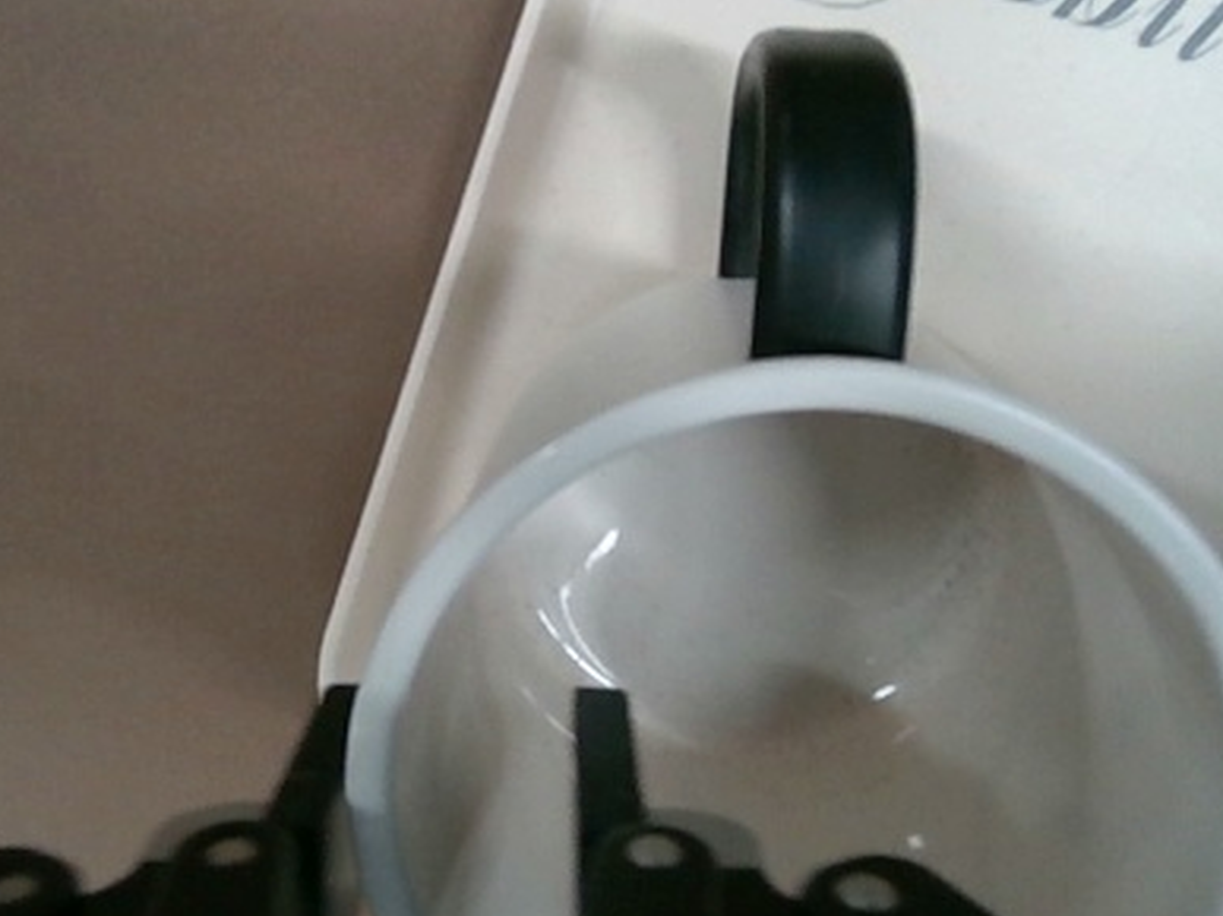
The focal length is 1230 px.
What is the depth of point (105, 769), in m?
0.231
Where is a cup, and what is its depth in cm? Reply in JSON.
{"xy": [905, 623], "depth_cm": 20.8}
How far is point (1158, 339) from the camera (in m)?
0.197
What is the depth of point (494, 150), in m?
0.191
